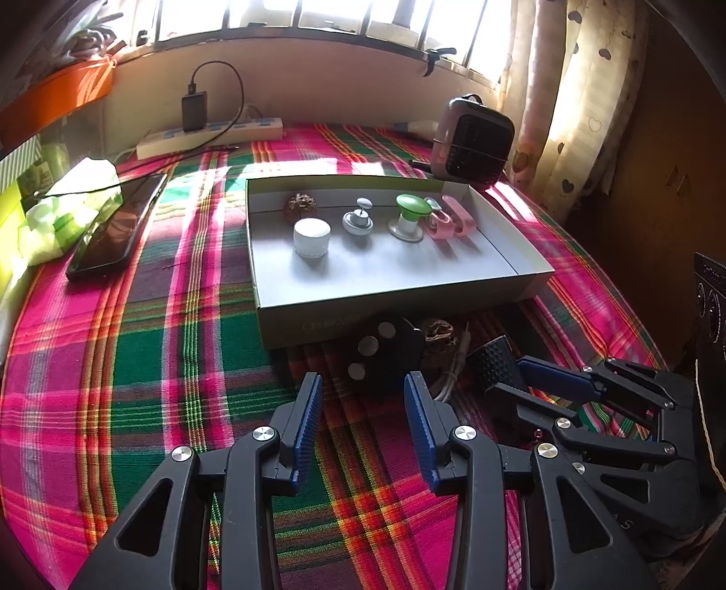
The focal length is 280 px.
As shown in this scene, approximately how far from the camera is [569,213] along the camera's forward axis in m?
0.796

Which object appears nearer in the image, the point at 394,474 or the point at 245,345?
the point at 394,474

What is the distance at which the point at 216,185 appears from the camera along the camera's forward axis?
0.829ft

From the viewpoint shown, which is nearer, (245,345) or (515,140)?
(245,345)

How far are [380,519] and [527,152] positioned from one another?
2.100ft

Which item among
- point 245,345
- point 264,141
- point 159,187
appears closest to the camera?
point 245,345

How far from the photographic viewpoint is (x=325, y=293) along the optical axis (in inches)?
7.21

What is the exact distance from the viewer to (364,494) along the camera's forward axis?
110mm

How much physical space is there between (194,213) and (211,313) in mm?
130

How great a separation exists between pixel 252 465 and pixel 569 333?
27.3 centimetres

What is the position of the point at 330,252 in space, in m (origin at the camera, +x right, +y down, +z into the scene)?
(-0.025, -0.043, 0.211)

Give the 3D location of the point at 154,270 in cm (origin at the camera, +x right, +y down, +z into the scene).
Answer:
(-15.8, -2.9, 16.8)

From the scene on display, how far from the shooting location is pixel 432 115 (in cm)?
54.7

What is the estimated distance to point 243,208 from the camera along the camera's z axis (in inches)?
9.22

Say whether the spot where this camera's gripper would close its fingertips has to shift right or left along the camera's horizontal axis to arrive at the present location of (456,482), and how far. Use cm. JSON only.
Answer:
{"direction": "right", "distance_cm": 2.6}

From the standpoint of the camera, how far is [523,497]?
2.28 inches

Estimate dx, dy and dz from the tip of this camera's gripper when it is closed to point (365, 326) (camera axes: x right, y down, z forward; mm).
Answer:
(1, -25, 19)

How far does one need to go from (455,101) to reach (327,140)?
22.6 cm

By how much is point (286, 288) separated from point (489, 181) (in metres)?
0.354

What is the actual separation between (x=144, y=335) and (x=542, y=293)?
1.114ft

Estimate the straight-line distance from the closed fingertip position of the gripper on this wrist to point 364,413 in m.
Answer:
0.021

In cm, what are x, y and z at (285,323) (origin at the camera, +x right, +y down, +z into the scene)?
(-3.8, 0.8, 13.3)

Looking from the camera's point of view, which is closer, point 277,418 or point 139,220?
point 277,418

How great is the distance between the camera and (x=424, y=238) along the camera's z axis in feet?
0.823

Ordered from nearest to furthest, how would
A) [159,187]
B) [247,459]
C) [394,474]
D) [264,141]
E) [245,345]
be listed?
[247,459], [394,474], [245,345], [159,187], [264,141]

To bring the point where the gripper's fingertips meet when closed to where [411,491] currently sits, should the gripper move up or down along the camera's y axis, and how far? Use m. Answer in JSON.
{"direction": "down", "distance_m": 0.054}

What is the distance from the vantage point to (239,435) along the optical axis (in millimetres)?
117
